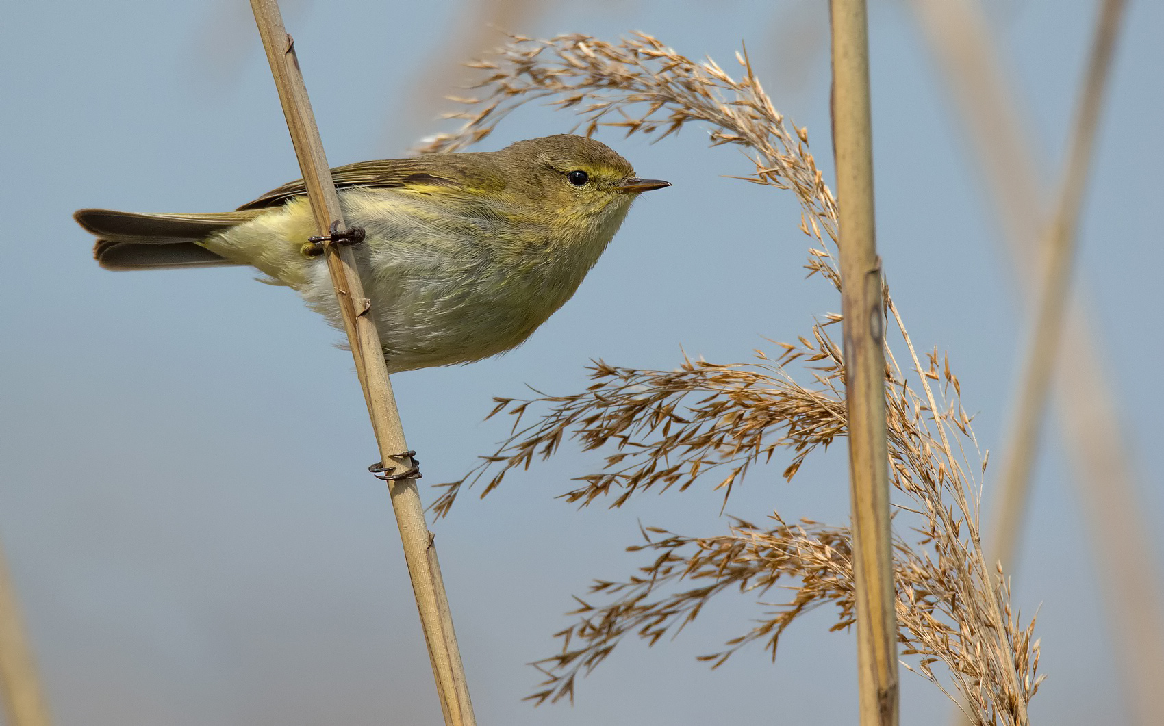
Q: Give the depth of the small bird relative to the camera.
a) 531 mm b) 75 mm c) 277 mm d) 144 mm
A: c) 277 mm
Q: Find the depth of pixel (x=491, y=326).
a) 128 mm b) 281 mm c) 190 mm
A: b) 281 mm
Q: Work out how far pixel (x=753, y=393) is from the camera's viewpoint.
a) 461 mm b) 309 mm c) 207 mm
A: c) 207 mm
